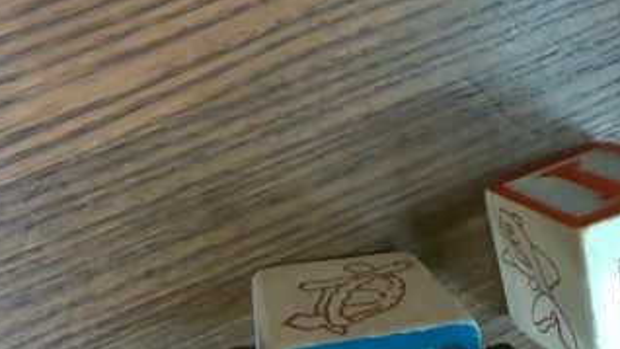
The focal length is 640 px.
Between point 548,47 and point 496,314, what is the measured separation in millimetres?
55

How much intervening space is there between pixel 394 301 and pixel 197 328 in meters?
0.037

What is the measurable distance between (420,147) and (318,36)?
1.09 inches

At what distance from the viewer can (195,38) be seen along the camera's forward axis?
0.103 m

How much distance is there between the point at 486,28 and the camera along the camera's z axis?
11.4 cm

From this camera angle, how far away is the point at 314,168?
4.41 inches

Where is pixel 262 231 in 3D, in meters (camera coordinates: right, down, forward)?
(-0.008, 0.010, 0.112)

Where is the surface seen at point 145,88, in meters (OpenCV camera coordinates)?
(-0.026, -0.014, 0.103)

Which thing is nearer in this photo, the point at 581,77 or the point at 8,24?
the point at 8,24

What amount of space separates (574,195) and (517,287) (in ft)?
0.076

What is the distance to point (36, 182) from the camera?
0.334 feet

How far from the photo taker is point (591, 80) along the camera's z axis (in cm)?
12.2

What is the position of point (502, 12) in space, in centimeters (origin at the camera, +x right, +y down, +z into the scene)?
(3.6, -3.0, 11.4)

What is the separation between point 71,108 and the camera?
10.1 centimetres

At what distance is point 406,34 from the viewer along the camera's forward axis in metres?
0.111

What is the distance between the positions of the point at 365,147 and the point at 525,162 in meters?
0.034

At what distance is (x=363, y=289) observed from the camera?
0.101 meters

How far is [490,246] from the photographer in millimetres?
124

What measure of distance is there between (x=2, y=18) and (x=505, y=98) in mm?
85

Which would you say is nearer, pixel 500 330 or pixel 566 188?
pixel 566 188

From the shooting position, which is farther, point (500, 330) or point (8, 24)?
point (500, 330)
